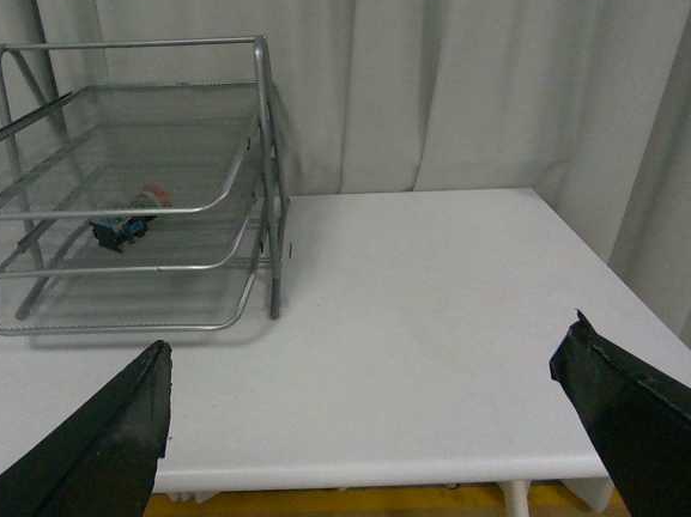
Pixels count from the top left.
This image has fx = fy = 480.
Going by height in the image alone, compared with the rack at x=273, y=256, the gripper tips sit lower.
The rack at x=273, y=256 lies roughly 42.4 cm from the fingertips.
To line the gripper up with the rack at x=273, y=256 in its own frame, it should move 4.7 cm to the left and 21.2 cm down.
